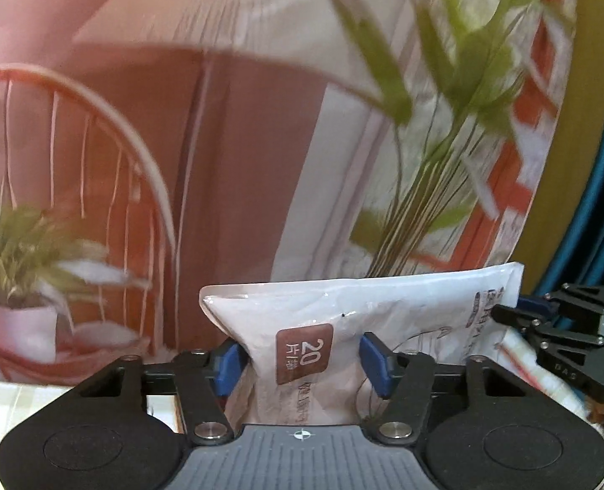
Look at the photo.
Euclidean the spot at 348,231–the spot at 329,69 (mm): 190
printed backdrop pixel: 266,127
